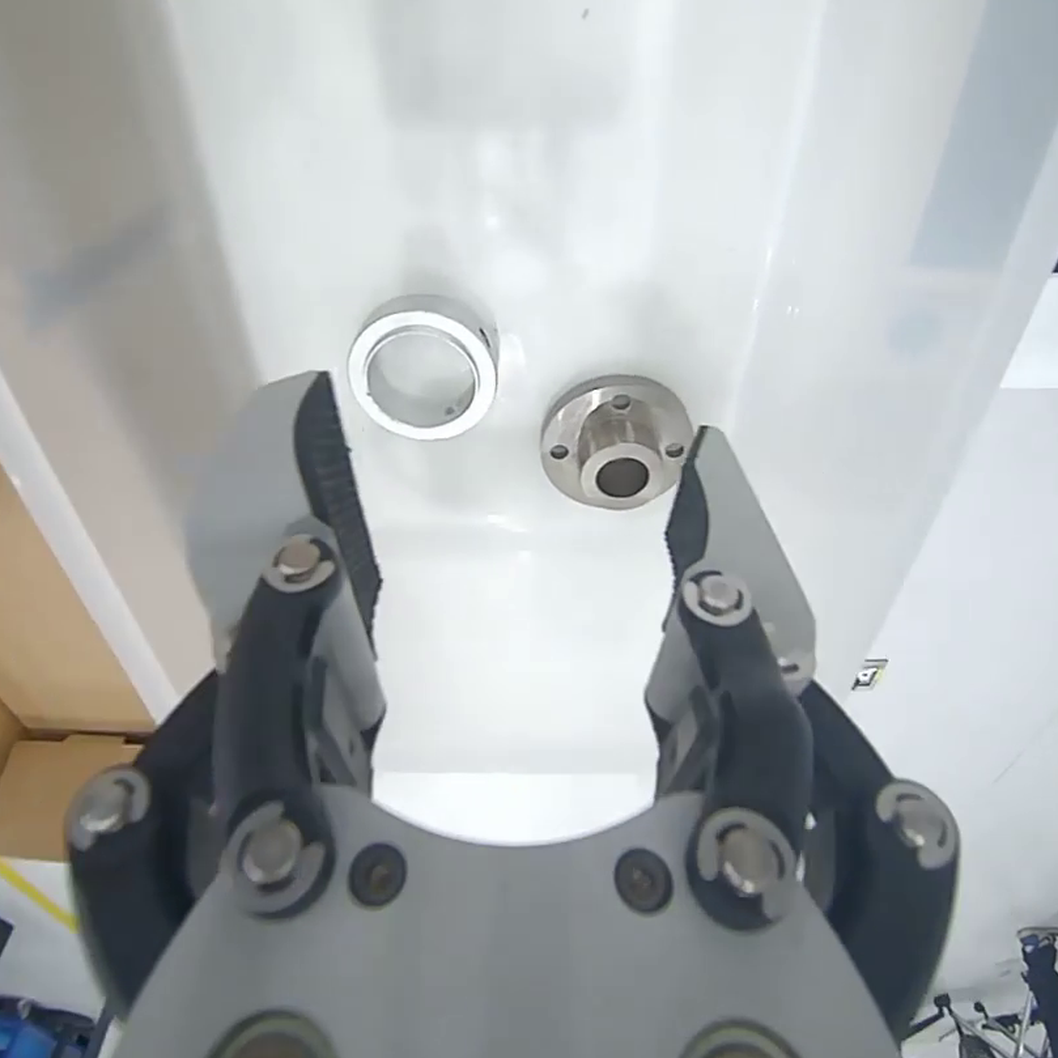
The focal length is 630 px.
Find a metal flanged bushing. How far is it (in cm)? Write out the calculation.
Pixel: (619, 438)
Edge pixels: (603, 506), (629, 376)
Size in pixels = sqrt((629 - 603)^2 + (506 - 376)^2) = 133 px
Real size: about 4.6 cm
Distance = focal length * real size / size in pixels = 630 * 4.6 / 133 = 21.8 cm
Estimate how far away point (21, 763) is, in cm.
35.5
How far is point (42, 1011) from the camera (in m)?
3.65
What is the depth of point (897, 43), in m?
0.12
